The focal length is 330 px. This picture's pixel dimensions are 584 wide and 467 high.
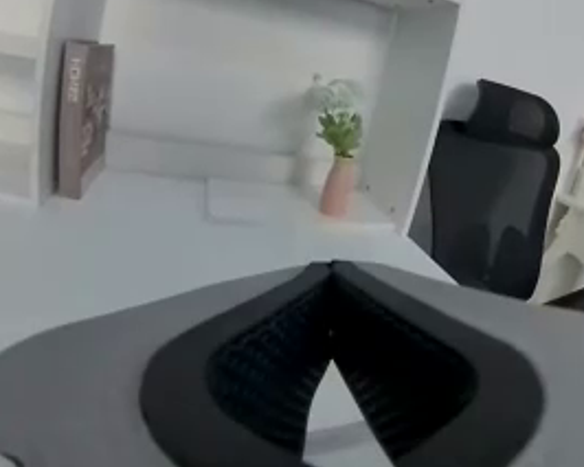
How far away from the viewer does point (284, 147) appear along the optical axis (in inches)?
32.10

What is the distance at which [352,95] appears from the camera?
57.6 cm

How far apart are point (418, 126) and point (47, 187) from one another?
2.399ft

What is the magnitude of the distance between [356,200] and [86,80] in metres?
0.644

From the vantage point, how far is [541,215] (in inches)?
37.87

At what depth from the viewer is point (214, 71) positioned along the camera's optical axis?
2.229 feet

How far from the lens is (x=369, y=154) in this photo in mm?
850

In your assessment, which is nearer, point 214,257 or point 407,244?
point 214,257

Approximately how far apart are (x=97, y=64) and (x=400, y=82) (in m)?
0.657

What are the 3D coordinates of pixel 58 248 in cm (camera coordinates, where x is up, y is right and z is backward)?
(-4.4, -33.8, -46.5)

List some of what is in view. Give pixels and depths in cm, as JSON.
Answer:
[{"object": "small plant", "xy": [337, 126], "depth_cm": 61.9}]

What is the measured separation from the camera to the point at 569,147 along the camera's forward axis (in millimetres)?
1149

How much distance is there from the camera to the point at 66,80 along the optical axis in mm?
465

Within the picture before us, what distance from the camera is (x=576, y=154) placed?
1.188 metres

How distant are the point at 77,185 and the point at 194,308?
1.977ft

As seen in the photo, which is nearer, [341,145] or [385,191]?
[341,145]

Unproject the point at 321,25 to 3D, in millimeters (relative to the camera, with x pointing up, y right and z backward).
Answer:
(483, 61, -668)

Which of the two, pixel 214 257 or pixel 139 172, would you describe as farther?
pixel 139 172
